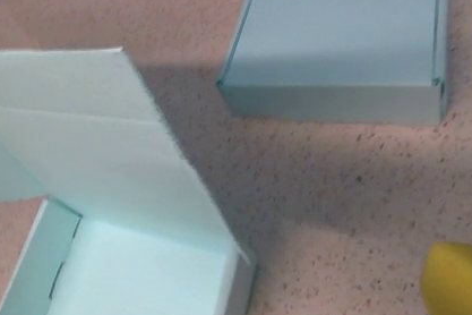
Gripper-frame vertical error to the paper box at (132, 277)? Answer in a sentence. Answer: In the wrist camera image, the vertical offset of the paper box at (132, 277) from the gripper's pointing line is 17 cm down.
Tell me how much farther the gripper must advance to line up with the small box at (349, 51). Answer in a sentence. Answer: Measured along the approach axis, the fingertips are short of the small box at (349, 51) by 22 cm.
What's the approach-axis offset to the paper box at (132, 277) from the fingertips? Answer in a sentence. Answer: Moving straight along its axis, the tool tip reaches the level of the paper box at (132, 277) after 15 cm.
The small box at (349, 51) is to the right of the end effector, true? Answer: Yes
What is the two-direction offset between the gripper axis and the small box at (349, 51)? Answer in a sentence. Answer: The alignment correction needed for the small box at (349, 51) in the gripper's own frame is 10 cm right and 3 cm down.
